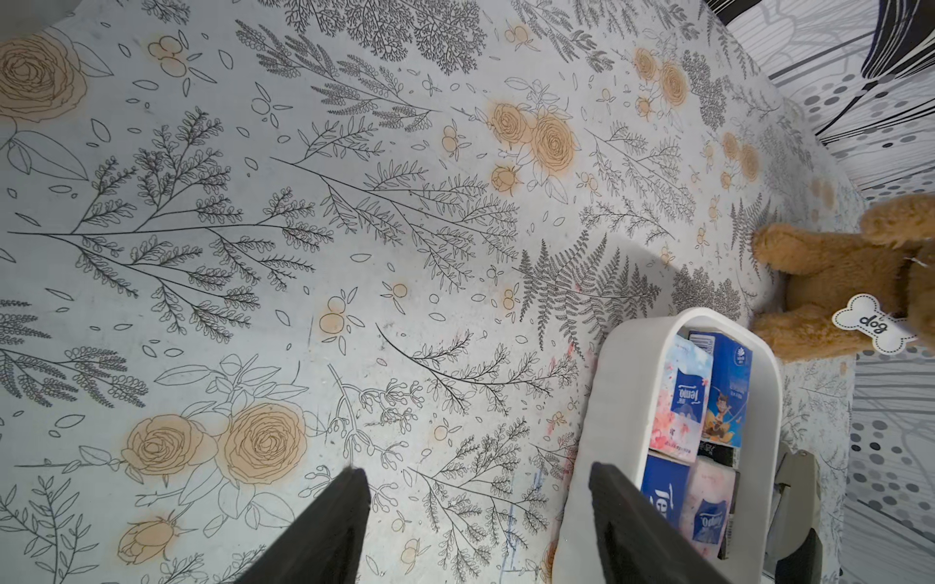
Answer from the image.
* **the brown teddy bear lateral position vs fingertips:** 35.5 centimetres to the right
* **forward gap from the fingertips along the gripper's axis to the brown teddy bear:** 23.8 centimetres
